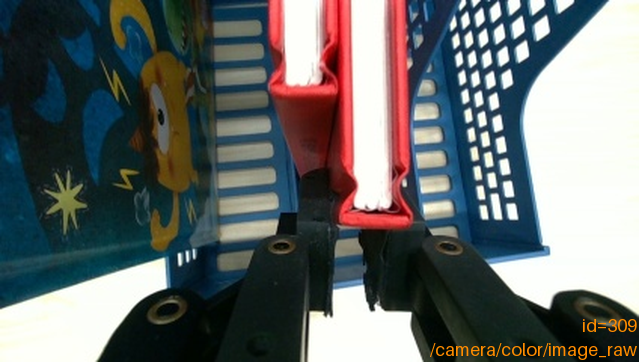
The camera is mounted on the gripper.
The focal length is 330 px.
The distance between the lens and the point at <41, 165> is 89 mm.
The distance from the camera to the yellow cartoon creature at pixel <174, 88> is 192 mm.
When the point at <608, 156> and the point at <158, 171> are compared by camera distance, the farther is the point at <608, 156>.
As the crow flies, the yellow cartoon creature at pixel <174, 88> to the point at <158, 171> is 57 mm.
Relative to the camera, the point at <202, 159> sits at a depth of 246 mm.
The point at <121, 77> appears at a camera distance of 132 mm.
